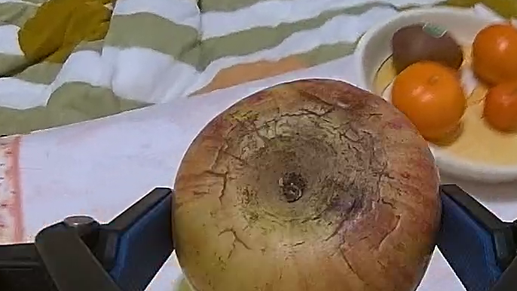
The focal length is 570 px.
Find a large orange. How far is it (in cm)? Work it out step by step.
Position in the image: (427, 90)
Edge pixels: (405, 68), (459, 125)
Span in the image = sqrt((459 - 405)**2 + (125 - 68)**2) = 79 px
Physical span ~ 5.8 cm
Distance = focal length * physical span / span in the image = 570 * 5.8 / 79 = 41.8 cm
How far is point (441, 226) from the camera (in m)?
0.130
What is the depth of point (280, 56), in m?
0.754
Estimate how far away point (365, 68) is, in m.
0.442
